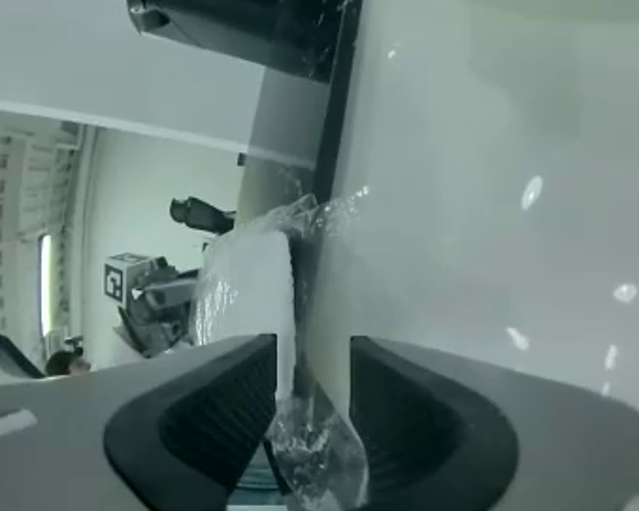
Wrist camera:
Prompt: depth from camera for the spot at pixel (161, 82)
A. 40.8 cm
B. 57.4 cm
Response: B

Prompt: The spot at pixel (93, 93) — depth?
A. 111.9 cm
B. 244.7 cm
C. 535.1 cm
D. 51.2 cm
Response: D

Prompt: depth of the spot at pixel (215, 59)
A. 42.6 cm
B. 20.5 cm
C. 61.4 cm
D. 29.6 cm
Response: C

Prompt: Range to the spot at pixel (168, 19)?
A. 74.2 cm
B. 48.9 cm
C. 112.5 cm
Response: A

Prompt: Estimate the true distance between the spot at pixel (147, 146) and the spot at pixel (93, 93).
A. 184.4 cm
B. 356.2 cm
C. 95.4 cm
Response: B

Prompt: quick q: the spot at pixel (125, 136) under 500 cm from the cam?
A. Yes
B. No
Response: A

